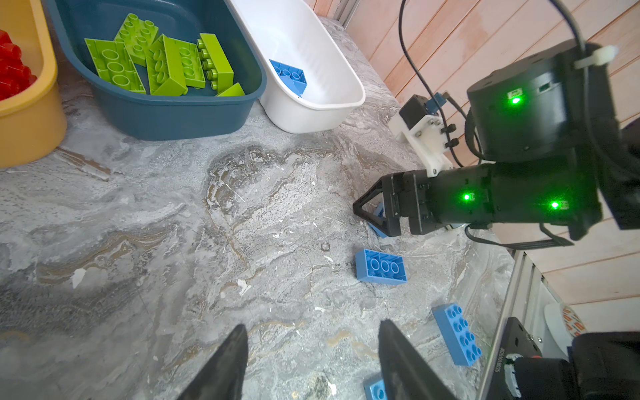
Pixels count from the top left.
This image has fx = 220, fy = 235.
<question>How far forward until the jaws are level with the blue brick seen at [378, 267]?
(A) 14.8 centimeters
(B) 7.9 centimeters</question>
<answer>(A) 14.8 centimeters</answer>
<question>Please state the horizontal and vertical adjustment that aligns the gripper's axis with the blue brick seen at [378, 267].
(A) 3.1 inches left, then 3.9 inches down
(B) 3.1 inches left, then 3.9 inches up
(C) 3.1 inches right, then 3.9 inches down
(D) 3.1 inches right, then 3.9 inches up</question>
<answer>(C) 3.1 inches right, then 3.9 inches down</answer>
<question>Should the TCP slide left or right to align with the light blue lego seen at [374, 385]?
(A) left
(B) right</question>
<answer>(B) right</answer>
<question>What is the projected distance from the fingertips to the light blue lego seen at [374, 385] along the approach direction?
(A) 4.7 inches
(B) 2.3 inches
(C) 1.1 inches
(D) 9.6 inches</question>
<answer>(B) 2.3 inches</answer>
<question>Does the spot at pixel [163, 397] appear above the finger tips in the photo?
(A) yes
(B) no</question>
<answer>(B) no</answer>
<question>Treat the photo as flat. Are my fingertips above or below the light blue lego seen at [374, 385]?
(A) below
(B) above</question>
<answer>(B) above</answer>
